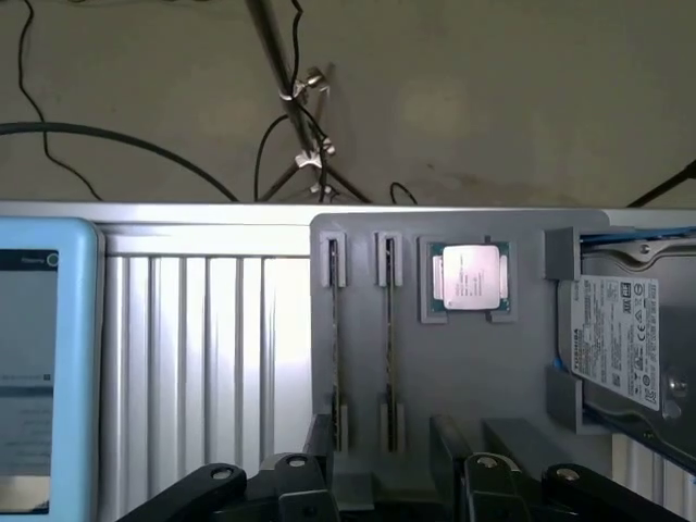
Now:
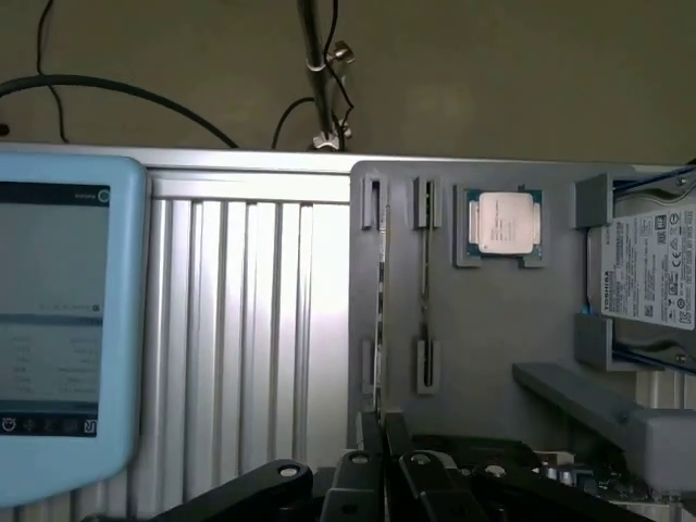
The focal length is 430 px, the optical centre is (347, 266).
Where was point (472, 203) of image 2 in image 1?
[436, 258]
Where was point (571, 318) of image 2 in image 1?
[542, 370]
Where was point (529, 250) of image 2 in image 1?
[496, 305]
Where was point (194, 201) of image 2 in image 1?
[151, 258]
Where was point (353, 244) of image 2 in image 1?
[314, 302]
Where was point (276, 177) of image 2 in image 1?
[235, 232]
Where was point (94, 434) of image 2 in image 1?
[46, 510]
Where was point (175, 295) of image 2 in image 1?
[133, 356]
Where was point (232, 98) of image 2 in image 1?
[217, 112]
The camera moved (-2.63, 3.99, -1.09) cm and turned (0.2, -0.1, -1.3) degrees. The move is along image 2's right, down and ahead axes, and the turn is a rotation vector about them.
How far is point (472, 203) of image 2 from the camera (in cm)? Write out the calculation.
Match in image 1: (436, 258)
Lens distortion: small
Corrected for the turn = (436, 258) rotated by (-0.2, 0.1, 1.3) degrees = (437, 262)
Shift in y = 262 - 203 = 59 px
Pixels from centre = 262 - 266 = -4 px
Depth = (focal length * move down - pixels from centre * move ahead) / shift = (430 * 3.99 - (-4) * (-1.09)) / 59 = (1715.7 - 4.36) / 59 = 1711.34 / 59 = 29.0 cm
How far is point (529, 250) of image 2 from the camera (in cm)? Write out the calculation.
Match in image 1: (496, 305)
Lens distortion: small
Corrected for the turn = (496, 305) rotated by (-0.2, 0.1, 1.3) degrees = (496, 310)
Shift in y = 310 - 250 = 60 px
Pixels from centre = 310 - 266 = 44 px
Depth = (focal length * move down - pixels from centre * move ahead) / shift = (430 * 3.99 - 44 * (-1.09)) / 60 = (1715.7 - (-47.96)) / 60 = 1763.66 / 60 = 29.4 cm
